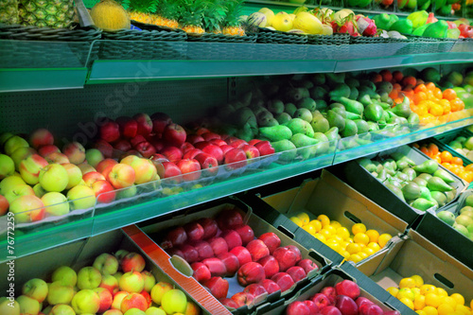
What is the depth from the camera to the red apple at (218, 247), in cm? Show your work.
Edges: (214, 237), (221, 254)
Actual size across the line of sight ≈ 8.0 cm
Size in the image = √((221 - 214)² + (254 - 237)²) = 18 px
Focal length ≈ 420 px
Depth = focal length × actual size / size in the image = 420 × 8.0 / 18 = 186.7 cm
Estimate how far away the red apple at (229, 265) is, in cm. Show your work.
Edges: (223, 253), (233, 274)
Actual size across the line of sight ≈ 10.4 cm
Size in the image = √((233 - 223)² + (274 - 253)²) = 23 px
Depth = focal length × actual size / size in the image = 420 × 10.4 / 23 = 189.9 cm
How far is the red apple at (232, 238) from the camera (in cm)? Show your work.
Edges: (228, 230), (235, 247)
Actual size across the line of sight ≈ 8.5 cm
Size in the image = √((235 - 228)² + (247 - 230)²) = 18 px
Depth = focal length × actual size / size in the image = 420 × 8.5 / 18 = 198.3 cm
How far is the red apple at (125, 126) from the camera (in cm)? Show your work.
Edges: (127, 116), (127, 138)
Actual size across the line of sight ≈ 9.0 cm
Size in the image = 138 - 116 = 22 px
Depth = focal length × actual size / size in the image = 420 × 9.0 / 22 = 171.8 cm
